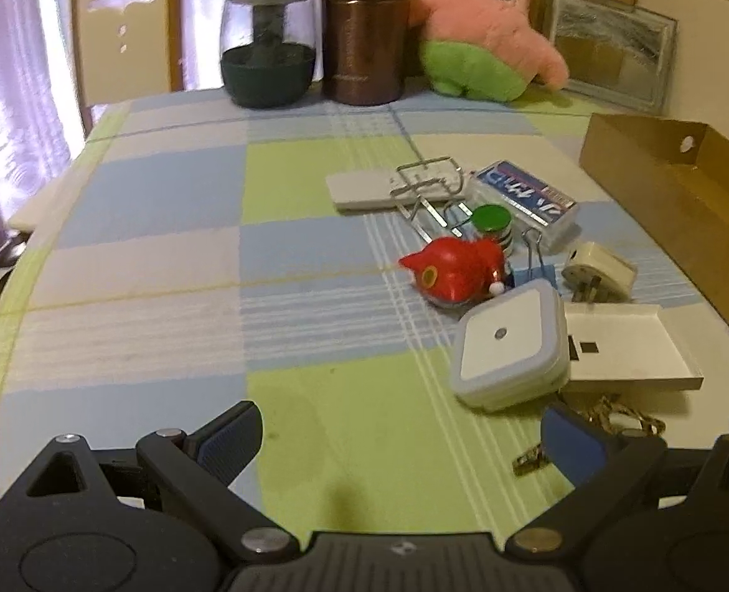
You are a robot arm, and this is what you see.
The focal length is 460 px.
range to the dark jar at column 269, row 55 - 500 mm
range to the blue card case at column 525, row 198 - 341 mm
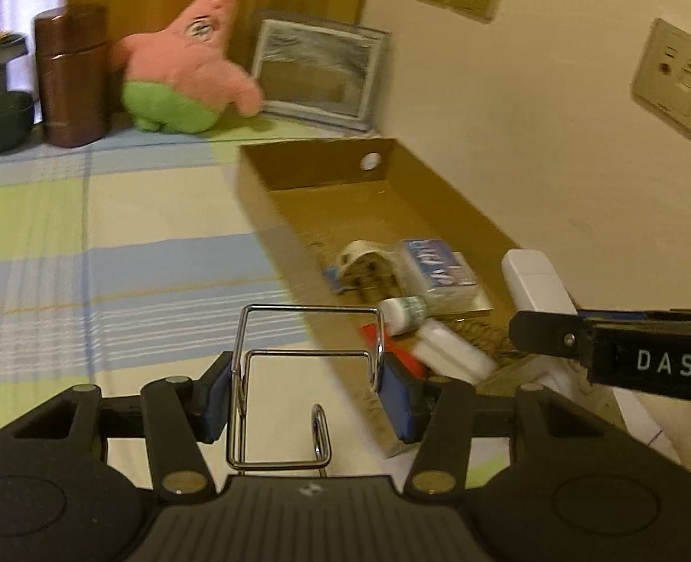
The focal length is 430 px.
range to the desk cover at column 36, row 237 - 347 mm
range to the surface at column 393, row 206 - 519 mm
